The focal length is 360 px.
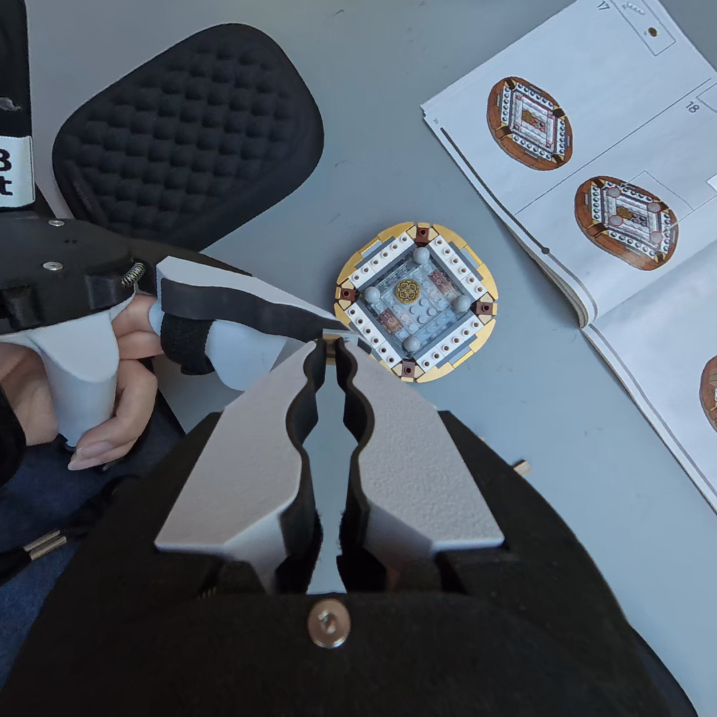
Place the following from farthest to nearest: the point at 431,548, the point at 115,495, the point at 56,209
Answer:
the point at 56,209, the point at 115,495, the point at 431,548

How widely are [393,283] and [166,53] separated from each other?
0.223 metres

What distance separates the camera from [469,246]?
0.260 m

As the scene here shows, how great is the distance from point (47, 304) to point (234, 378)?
8.2 centimetres

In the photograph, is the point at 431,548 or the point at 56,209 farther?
the point at 56,209

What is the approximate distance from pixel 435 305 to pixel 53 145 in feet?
0.932

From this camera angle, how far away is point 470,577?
59 mm

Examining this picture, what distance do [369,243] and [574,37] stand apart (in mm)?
211

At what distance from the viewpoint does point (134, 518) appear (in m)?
0.065

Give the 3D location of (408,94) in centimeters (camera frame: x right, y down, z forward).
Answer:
(3.4, -18.9, 26.9)

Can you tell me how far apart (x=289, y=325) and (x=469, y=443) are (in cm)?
9.9

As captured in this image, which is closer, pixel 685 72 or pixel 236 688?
pixel 236 688

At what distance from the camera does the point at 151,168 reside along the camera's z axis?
0.240 metres

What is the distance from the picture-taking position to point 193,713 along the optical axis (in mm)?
39

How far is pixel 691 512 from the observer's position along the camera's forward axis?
246 mm

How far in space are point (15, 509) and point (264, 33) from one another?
331mm

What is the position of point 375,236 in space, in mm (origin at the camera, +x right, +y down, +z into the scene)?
(10, -85, 259)

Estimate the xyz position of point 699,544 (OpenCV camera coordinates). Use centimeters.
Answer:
(22.1, 12.2, 24.4)

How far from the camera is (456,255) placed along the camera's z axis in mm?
241

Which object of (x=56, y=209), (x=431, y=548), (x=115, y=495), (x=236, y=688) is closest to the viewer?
(x=236, y=688)

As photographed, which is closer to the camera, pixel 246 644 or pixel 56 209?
pixel 246 644

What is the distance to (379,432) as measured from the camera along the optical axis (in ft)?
0.290

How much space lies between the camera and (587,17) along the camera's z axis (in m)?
0.275
